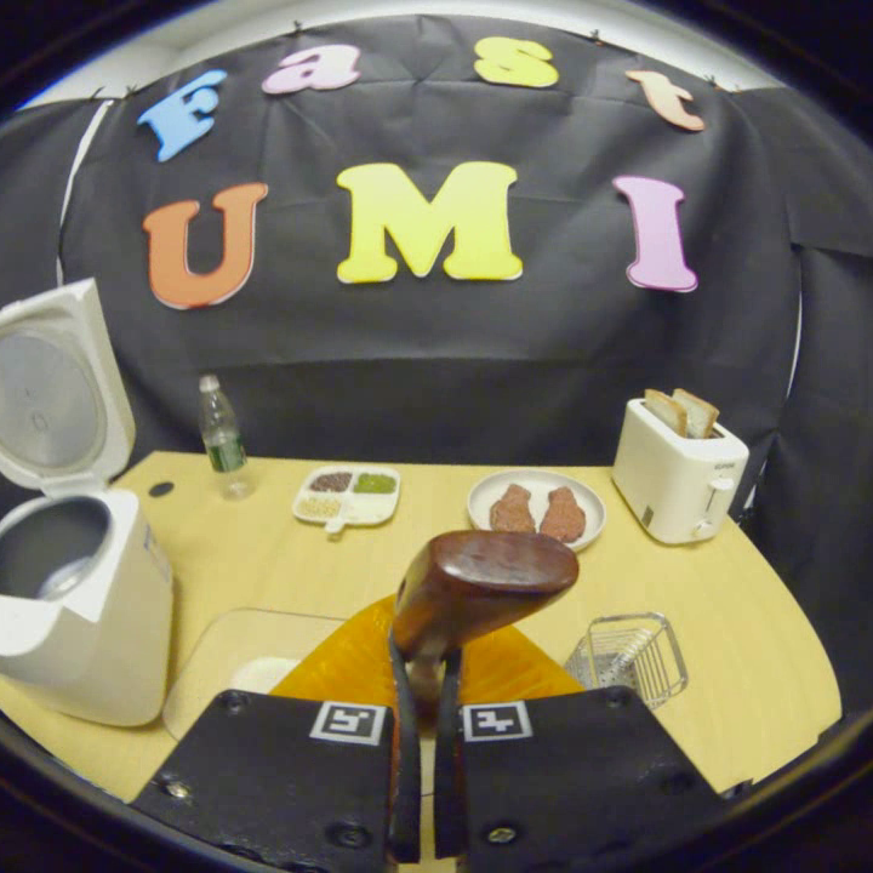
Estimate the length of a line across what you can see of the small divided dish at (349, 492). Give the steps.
Actual span ≈ 16.5 cm
Edge pixels: (295, 500), (398, 500)
Span in pixels = 398 - 295 = 103 px
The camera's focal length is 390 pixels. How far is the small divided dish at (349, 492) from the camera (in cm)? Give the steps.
Depth = focal length · actual span / span in pixels = 390 · 16.5 / 103 = 62.5 cm
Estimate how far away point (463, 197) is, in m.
0.619
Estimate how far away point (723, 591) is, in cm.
34.7
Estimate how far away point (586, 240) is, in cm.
62.6
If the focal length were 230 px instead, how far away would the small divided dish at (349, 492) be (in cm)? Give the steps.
Depth = focal length · actual span / span in pixels = 230 · 16.5 / 103 = 36.8 cm
